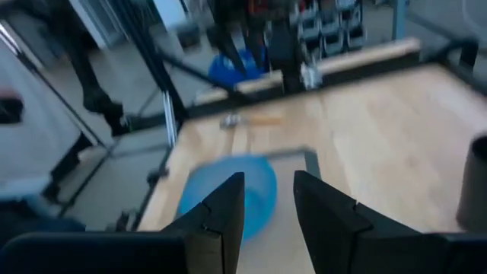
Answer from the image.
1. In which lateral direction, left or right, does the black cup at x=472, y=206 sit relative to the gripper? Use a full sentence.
With respect to the fingers, the black cup at x=472, y=206 is located on the right.
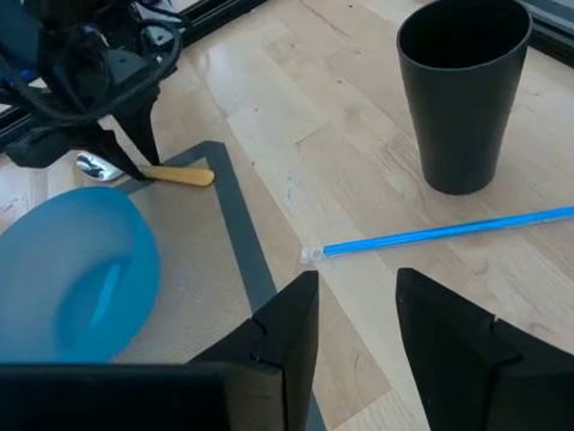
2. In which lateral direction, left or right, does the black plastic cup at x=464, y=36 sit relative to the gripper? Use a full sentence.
With respect to the fingers, the black plastic cup at x=464, y=36 is located on the right.
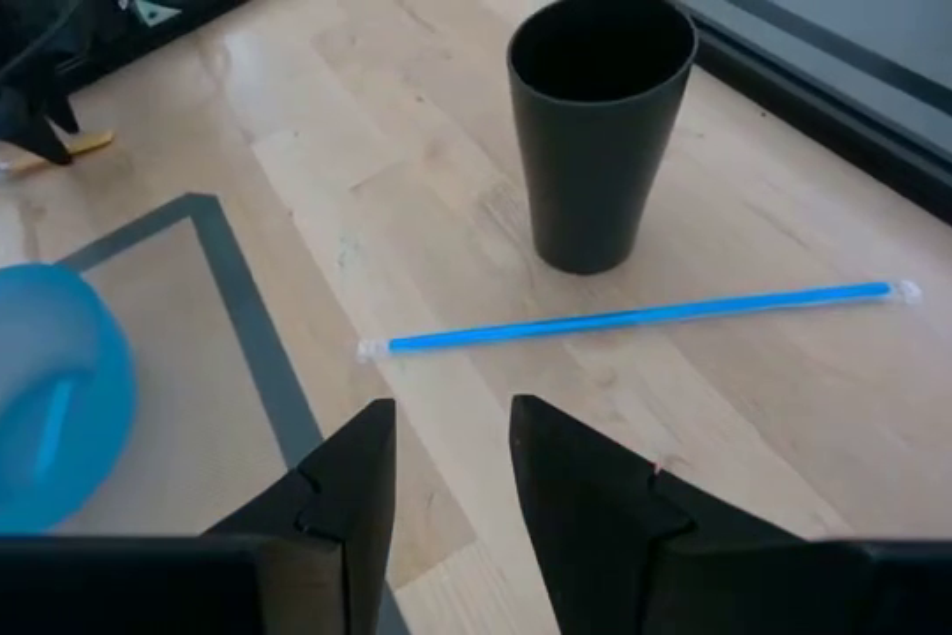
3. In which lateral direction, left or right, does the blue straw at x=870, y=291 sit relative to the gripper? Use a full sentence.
With respect to the fingers, the blue straw at x=870, y=291 is located on the right.
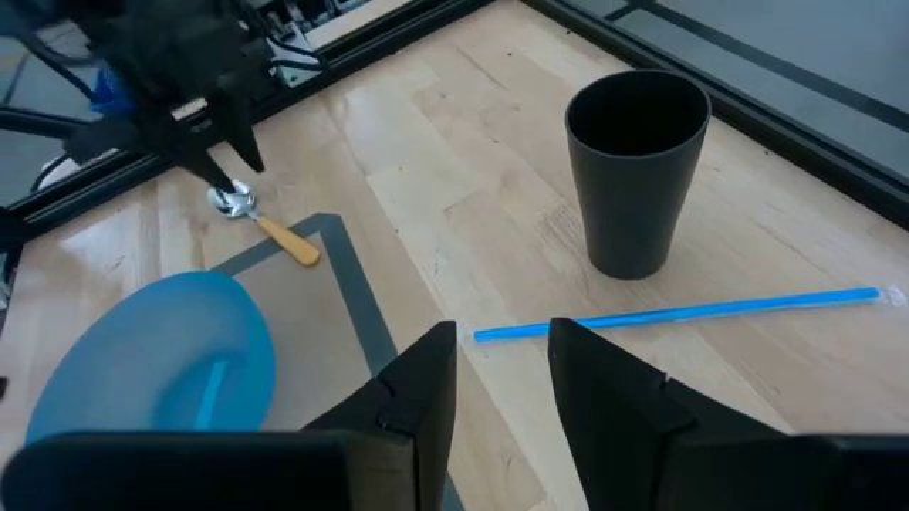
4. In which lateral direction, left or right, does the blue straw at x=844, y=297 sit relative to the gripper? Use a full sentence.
With respect to the fingers, the blue straw at x=844, y=297 is located on the right.
